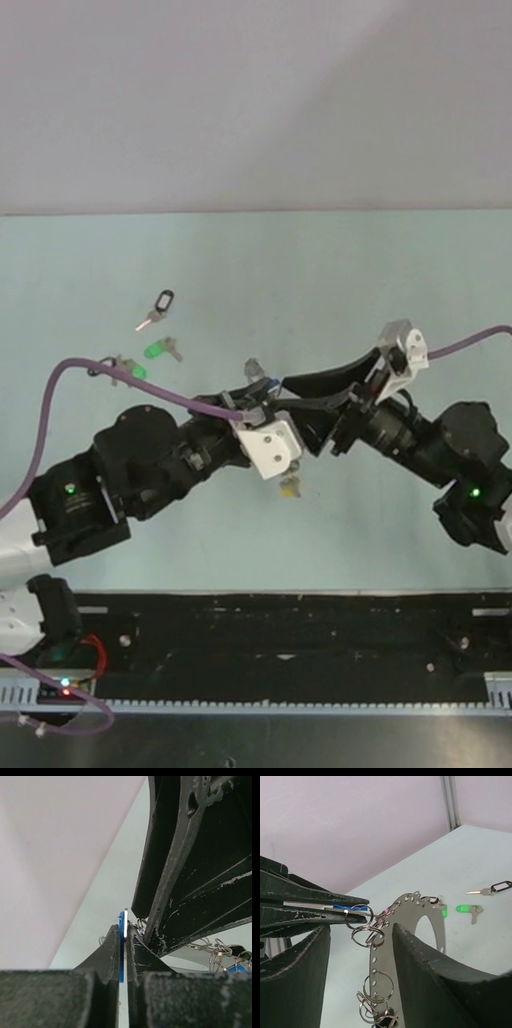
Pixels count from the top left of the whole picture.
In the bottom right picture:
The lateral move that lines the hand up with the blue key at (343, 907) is 1.1 cm to the left.
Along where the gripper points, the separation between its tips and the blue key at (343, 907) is 0.7 cm.
